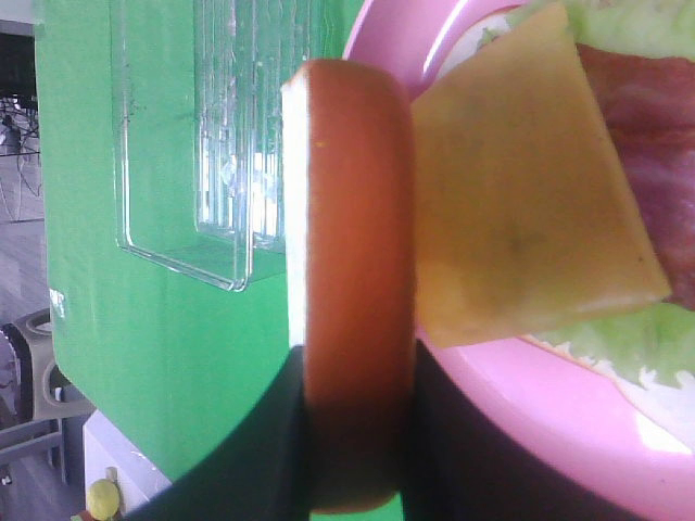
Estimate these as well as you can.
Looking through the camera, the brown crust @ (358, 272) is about 8cm away.
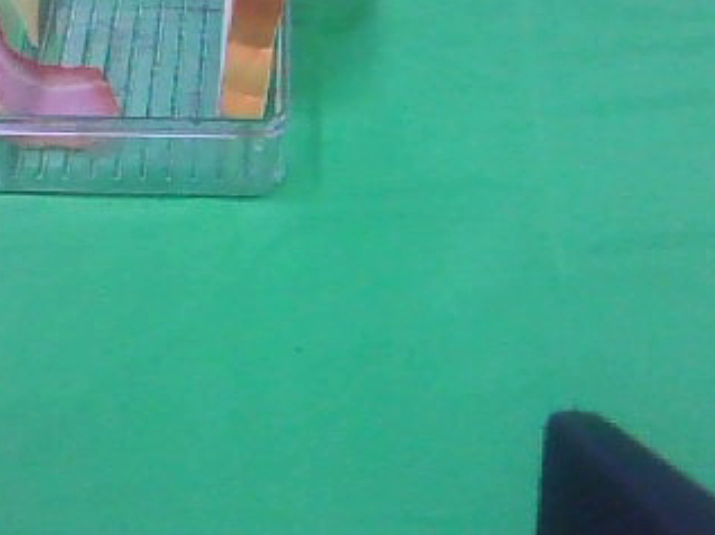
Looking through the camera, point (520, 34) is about 54cm away.
